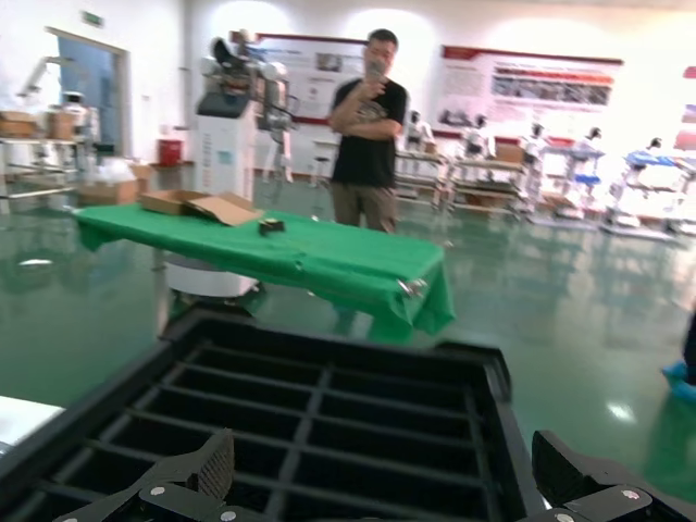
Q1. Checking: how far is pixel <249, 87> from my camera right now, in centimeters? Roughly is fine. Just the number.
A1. 246

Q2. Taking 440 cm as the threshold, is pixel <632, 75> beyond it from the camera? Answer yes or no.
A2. yes

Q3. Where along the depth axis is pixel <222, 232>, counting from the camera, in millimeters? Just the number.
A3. 1374

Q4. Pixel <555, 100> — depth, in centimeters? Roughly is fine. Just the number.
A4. 624

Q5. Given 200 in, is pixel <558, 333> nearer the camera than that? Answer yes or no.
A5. yes

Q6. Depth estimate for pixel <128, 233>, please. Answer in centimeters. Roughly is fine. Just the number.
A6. 134

